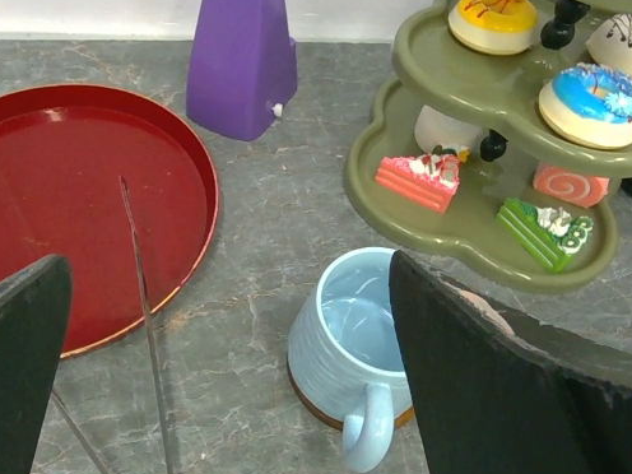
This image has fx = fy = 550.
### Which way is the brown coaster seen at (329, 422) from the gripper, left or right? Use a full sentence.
Measured against the claw, the brown coaster lies right.

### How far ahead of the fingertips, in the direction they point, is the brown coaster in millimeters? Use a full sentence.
The brown coaster lies ahead of the gripper tips, along the gripper axis, by 44 mm.

